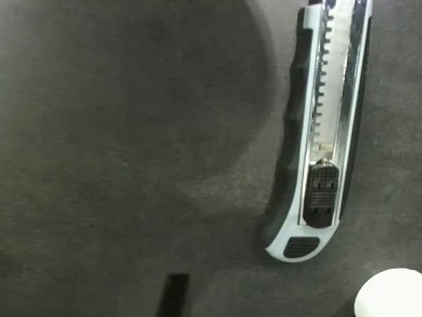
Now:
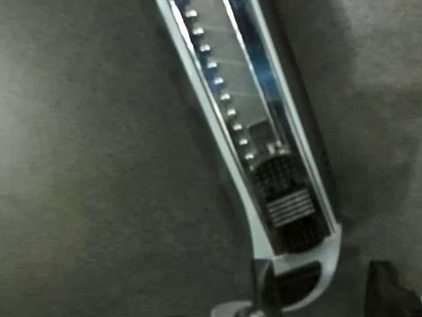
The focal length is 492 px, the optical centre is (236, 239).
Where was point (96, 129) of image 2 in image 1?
[224, 108]
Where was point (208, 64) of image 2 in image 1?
[315, 99]
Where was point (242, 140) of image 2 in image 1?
[314, 148]
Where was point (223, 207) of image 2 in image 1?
[277, 184]
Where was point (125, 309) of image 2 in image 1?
[186, 229]
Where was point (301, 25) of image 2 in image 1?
[365, 95]
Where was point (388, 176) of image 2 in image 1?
[377, 199]
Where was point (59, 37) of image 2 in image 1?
[229, 47]
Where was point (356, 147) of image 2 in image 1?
[367, 175]
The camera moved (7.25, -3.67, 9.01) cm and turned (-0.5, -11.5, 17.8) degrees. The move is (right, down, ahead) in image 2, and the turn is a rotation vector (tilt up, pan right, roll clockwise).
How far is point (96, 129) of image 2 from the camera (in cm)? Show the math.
In image 1: (224, 108)
Lens distortion: small
With the camera's turn undone = (224, 108) rotated by (0.5, 11.5, -17.8) degrees = (281, 97)
Disparity in x = 281 - 96 = 185 px
Pixels from centre = 281 - 236 = 45 px
Depth = (focal length · move right - pixels from centre · move ahead) / disparity = (492 · 7.25 - 45 · 9.01) / 185 = (3567 - 405.45) / 185 = 3161.55 / 185 = 17.1 cm
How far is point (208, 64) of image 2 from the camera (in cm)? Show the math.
In image 1: (315, 99)
Lens distortion: small
With the camera's turn undone = (315, 99) rotated by (0.5, 11.5, -17.8) degrees = (369, 54)
Disparity in x = 369 - 208 = 161 px
Pixels from centre = 369 - 236 = 133 px
Depth = (focal length · move right - pixels from centre · move ahead) / disparity = (492 · 7.25 - 133 · 9.01) / 161 = (3567 - 1198.33) / 161 = 2368.67 / 161 = 14.7 cm
